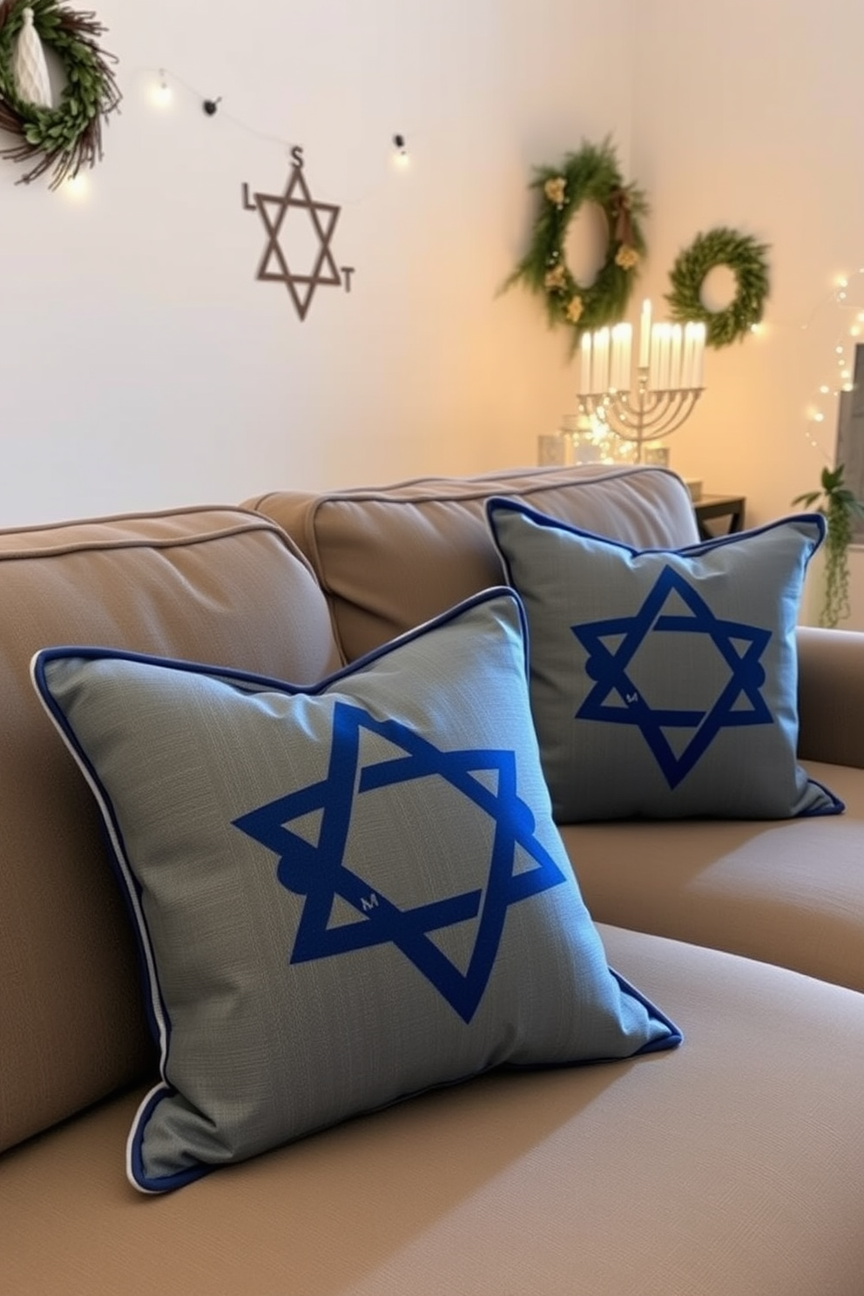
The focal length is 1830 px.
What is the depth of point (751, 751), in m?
2.186
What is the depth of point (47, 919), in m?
1.677
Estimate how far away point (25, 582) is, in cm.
177.1
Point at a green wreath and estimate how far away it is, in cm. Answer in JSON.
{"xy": [553, 228], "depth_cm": 412.7}
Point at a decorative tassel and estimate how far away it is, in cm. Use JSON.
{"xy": [31, 66], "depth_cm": 290.7}
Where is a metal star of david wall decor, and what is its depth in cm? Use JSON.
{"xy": [280, 233], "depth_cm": 345.7}
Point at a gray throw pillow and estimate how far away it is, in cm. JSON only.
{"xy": [340, 886], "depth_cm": 164.9}
